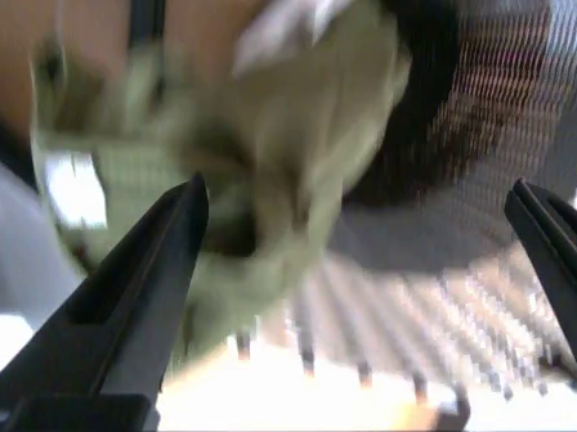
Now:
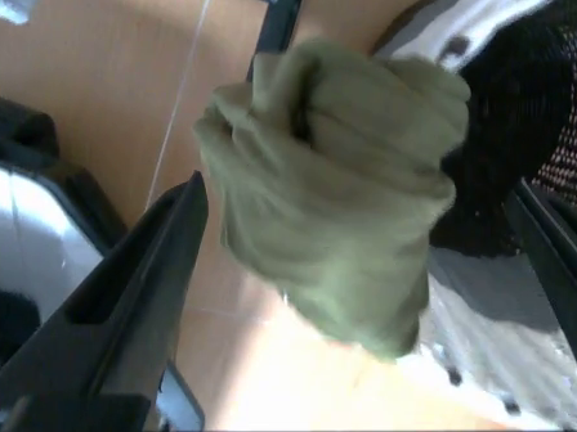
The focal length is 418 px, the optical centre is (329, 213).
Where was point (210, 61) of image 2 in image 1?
[85, 48]
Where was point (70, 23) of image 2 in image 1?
out of view
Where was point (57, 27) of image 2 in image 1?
out of view
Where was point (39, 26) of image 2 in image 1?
out of view
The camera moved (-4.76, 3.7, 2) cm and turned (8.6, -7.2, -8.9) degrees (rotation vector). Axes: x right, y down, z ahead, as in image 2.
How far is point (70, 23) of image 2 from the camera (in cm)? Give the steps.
In image 1: out of view, so can't triangulate
Depth by eye ≈ 49.5 cm
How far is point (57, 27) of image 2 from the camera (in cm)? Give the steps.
In image 1: out of view, so can't triangulate
Depth by eye ≈ 49.5 cm
